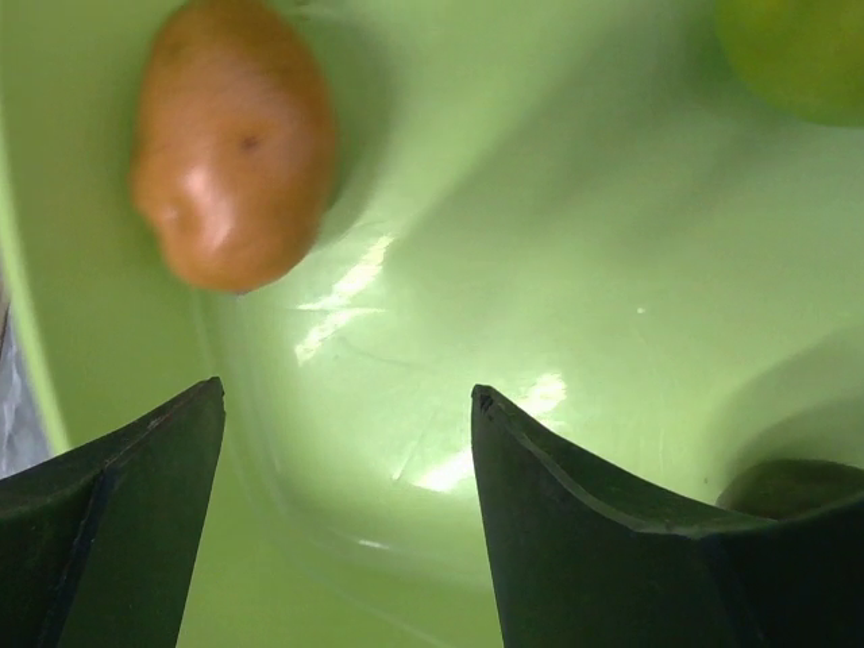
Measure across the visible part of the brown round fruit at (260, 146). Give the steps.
Real span ≈ 6.1 cm
Edges: (135, 135), (335, 154)
Apparent span = √((335 − 135)² + (154 − 135)²) = 201 px
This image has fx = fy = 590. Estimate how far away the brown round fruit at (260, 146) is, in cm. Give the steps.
Distance = focal length × real span ÷ apparent span = 590 × 6.1 ÷ 201 = 17.9 cm
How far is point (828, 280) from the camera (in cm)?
17.0
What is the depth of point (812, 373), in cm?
17.9
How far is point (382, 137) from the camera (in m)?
0.198
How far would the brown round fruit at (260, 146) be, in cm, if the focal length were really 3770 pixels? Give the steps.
Distance = focal length × real span ÷ apparent span = 3770 × 6.1 ÷ 201 = 114.4 cm
